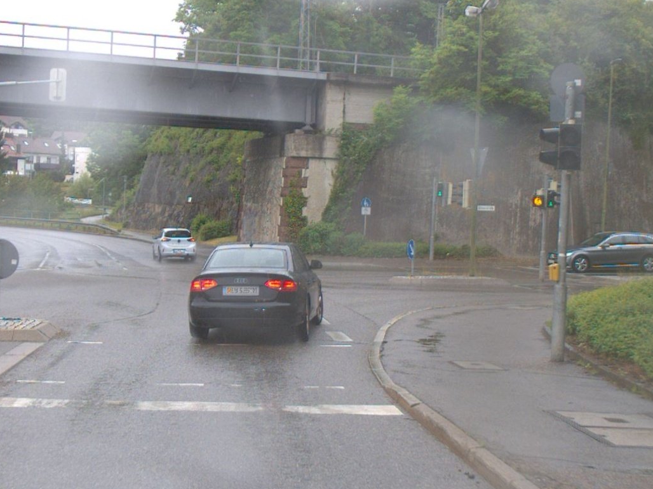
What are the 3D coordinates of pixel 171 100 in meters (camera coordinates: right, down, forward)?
(-7.17, -6.39, 47.09)

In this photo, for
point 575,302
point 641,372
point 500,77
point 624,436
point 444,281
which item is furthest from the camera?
point 500,77

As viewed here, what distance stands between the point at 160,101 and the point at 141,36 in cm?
315

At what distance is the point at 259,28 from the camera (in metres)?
76.6

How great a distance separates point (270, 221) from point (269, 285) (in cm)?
3635

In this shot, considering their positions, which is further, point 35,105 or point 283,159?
point 283,159

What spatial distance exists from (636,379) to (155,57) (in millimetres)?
37291

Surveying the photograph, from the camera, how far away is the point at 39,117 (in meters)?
51.9

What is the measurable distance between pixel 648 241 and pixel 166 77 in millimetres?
21861

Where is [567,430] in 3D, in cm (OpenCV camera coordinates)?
(186, 138, 816)

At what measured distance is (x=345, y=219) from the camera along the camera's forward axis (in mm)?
47874

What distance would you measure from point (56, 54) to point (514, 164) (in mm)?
20439

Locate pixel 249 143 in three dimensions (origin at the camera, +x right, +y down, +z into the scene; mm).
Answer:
(-4189, -5278, 55567)

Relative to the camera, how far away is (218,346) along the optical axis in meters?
14.1

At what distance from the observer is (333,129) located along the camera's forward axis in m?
48.2

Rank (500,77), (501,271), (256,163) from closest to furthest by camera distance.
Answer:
(501,271)
(500,77)
(256,163)

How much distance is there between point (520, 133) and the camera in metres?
45.2

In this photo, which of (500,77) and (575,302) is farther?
(500,77)

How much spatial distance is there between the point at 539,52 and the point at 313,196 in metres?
11.8

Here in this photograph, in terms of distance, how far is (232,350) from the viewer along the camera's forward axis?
14.0 m

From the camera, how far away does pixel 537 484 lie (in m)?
6.22

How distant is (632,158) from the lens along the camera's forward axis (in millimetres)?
44817

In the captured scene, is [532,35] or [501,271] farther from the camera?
[532,35]
